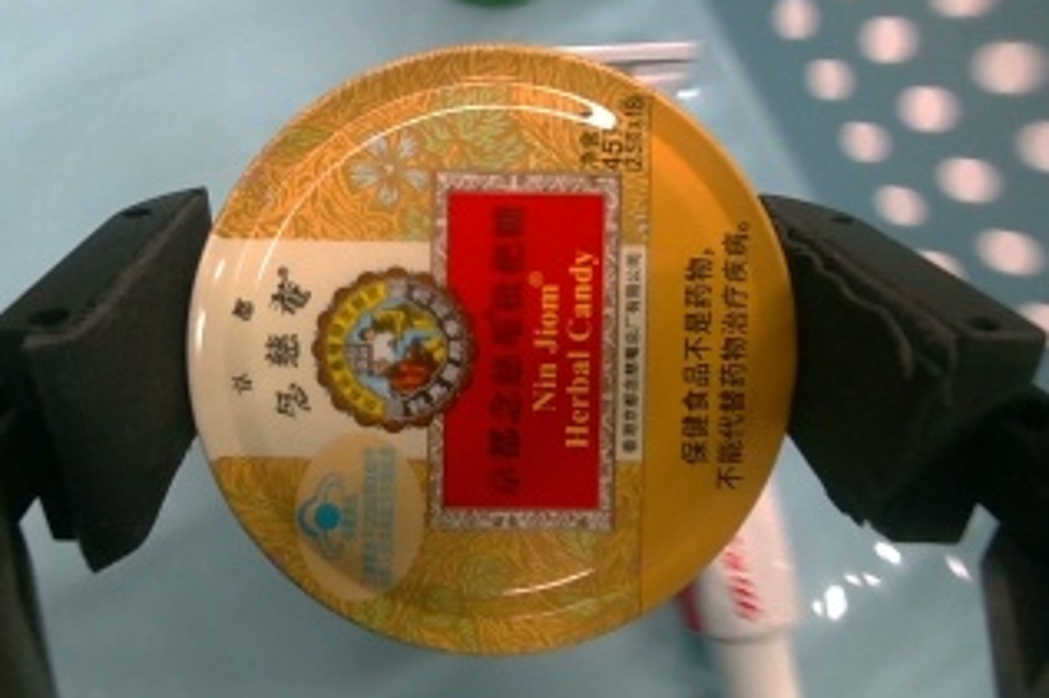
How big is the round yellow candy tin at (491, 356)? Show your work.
True span ≈ 6.3 cm
Opposite edges: (491, 47), (491, 653)
Span in pixels = 653 − 47 = 606 px
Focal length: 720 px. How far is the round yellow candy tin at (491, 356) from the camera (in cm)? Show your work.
Distance = focal length × true span / span in pixels = 720 × 6.3 / 606 = 7.5 cm
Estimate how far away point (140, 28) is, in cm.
15.8
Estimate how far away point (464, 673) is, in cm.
14.4
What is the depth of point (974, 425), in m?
0.063
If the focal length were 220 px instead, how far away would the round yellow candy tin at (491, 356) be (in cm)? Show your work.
Distance = focal length × true span / span in pixels = 220 × 6.3 / 606 = 2.3 cm
